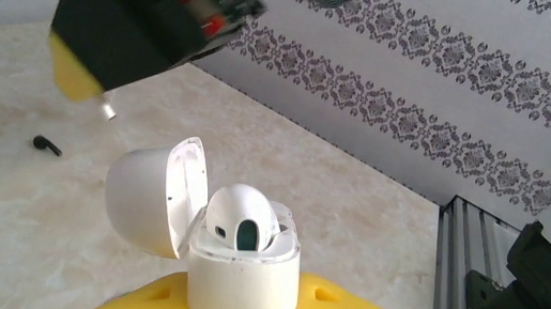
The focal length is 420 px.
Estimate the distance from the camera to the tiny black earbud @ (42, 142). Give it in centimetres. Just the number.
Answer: 43.9
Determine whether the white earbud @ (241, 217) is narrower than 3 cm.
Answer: Yes
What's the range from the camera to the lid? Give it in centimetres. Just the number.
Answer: 7.1
